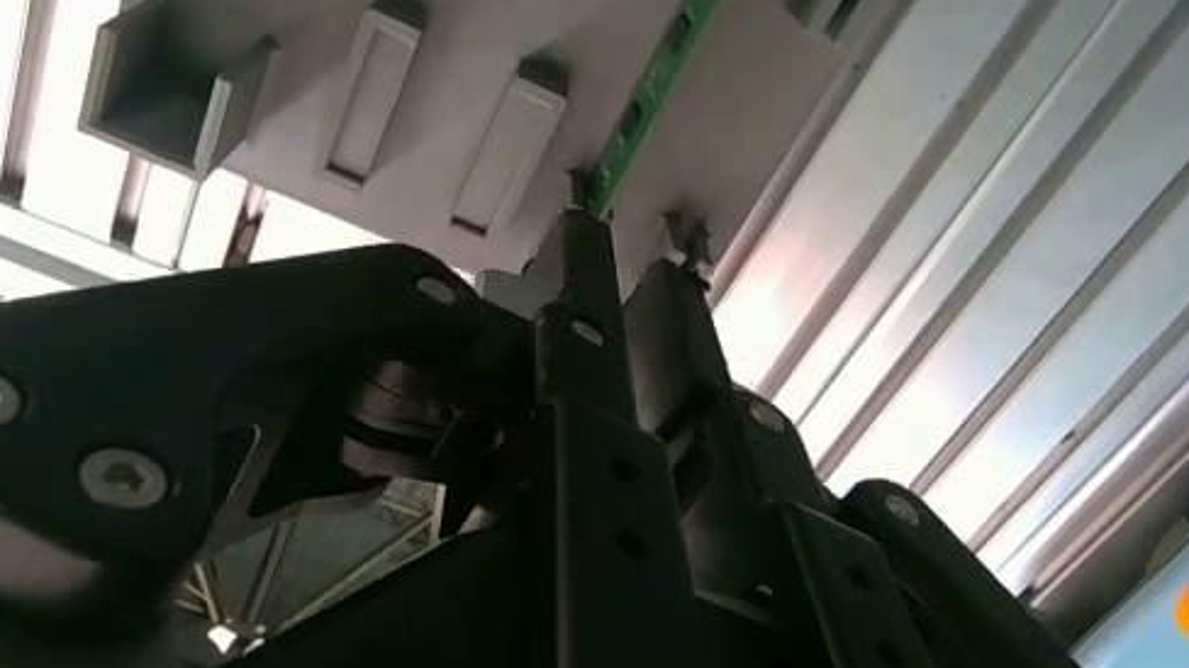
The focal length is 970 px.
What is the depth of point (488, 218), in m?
0.314
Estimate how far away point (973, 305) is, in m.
0.345
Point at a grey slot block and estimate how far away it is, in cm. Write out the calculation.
Pixel: (527, 115)
Edge pixels: (483, 140), (535, 166)
Apparent size = √((535 - 483)² + (166 - 140)²) = 58 px
Physical size ≈ 1.8 cm
Depth = focal length × physical size / apparent size = 970 × 1.8 / 58 = 30.1 cm
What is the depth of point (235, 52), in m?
0.299
